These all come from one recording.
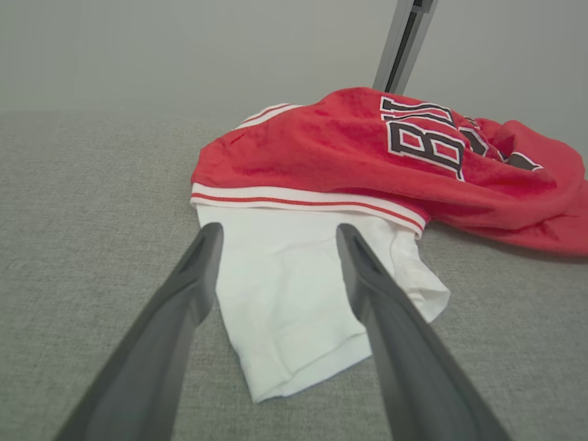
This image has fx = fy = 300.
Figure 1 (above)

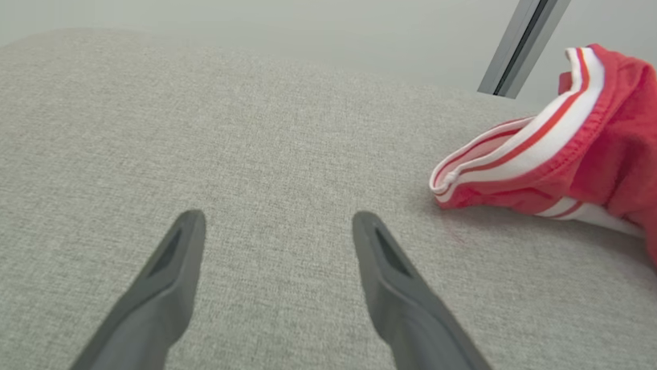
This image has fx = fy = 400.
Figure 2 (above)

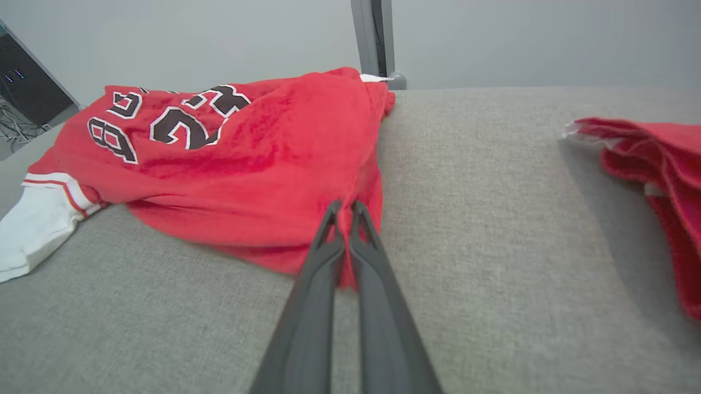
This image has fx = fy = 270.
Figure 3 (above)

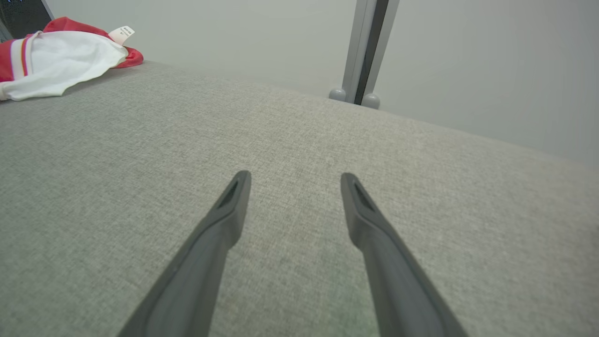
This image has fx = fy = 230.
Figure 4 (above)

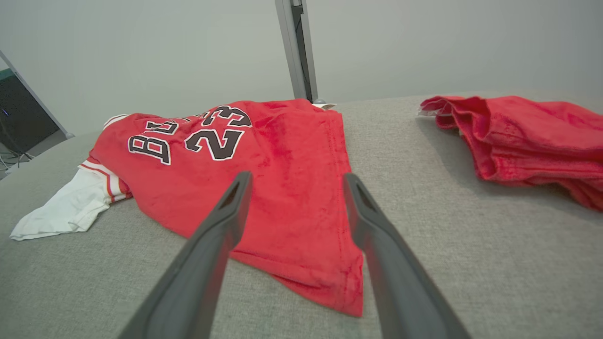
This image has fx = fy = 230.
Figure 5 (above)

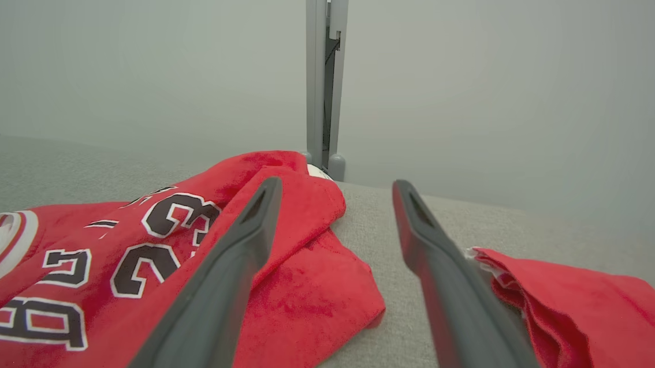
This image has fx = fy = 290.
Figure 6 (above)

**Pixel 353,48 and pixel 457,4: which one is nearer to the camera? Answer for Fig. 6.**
Should be pixel 457,4.

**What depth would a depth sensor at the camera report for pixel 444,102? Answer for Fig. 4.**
0.462 m or so.

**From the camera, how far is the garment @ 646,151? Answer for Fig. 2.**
It's about 0.176 m away.

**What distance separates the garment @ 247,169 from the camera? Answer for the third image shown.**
0.196 m, roughly.

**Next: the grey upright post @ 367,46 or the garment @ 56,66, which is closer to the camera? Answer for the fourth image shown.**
Going with the garment.

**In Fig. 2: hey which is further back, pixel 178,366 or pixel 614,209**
Looks like pixel 614,209.

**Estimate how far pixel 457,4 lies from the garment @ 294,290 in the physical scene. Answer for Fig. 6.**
Just about 0.503 m.

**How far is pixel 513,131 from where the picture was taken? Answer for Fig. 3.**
Roughly 0.205 m from the viewpoint.

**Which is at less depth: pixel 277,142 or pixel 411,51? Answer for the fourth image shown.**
It looks like pixel 277,142 is nearer.

